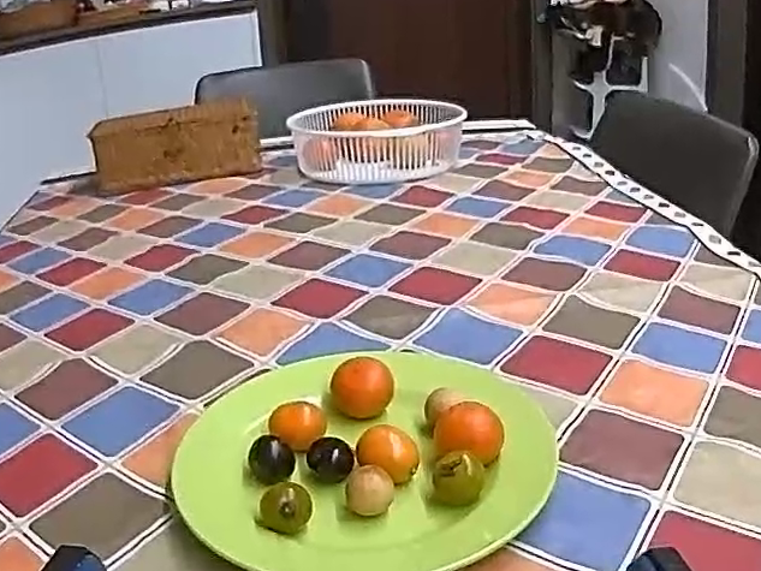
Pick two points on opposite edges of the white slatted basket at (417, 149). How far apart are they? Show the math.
True span ≈ 23.5 cm
Opposite edges: (294, 144), (461, 138)
Span in the image = √((461 − 294)² + (144 − 138)²) = 167 px
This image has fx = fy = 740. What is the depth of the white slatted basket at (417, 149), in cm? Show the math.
Depth = focal length × true span ÷ span in the image = 740 × 23.5 ÷ 167 = 104.1 cm
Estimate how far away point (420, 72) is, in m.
2.494
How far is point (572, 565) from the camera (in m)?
0.354
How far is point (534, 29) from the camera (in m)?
2.328
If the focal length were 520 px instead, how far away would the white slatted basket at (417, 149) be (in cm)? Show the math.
Depth = focal length × true span ÷ span in the image = 520 × 23.5 ÷ 167 = 73.2 cm
